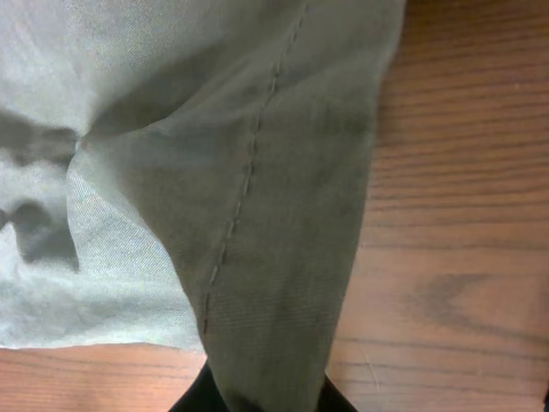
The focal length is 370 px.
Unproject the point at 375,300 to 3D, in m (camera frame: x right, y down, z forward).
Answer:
(0.056, 0.052, 0.208)

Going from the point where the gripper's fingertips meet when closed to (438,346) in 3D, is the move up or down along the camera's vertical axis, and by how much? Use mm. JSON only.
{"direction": "down", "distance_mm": 48}

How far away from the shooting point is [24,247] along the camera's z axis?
20.1 cm

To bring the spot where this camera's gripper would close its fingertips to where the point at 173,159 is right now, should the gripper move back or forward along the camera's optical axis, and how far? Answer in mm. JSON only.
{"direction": "forward", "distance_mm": 76}

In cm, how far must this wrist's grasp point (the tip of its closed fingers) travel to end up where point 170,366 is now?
18.4

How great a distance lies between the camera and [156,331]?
229 mm

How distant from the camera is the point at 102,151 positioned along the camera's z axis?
17.2 cm

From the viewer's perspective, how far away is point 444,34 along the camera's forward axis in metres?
0.141

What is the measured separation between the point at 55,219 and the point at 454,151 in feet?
0.657

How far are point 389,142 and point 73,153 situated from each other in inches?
5.79

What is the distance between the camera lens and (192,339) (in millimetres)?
230

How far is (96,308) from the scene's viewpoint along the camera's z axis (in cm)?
22.4

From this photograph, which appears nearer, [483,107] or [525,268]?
[483,107]

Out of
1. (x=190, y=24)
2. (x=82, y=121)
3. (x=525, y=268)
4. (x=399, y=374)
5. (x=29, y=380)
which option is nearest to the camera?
(x=190, y=24)

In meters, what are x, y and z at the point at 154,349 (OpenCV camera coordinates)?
(-0.079, 0.095, 0.242)

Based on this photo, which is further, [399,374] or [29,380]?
[29,380]

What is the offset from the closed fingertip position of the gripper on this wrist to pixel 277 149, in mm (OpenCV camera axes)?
(6, -59, 69)

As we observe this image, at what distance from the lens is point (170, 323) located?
0.225 meters

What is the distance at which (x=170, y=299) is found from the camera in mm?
216

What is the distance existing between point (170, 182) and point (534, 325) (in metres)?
0.209

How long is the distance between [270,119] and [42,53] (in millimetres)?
101

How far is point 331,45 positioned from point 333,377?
0.199 meters

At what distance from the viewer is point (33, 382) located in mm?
273

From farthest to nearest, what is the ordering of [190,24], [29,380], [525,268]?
1. [29,380]
2. [525,268]
3. [190,24]

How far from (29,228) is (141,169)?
3.19 inches

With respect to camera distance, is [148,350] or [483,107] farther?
[148,350]

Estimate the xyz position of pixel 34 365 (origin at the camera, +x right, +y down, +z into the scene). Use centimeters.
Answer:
(-17.6, 11.7, 26.2)
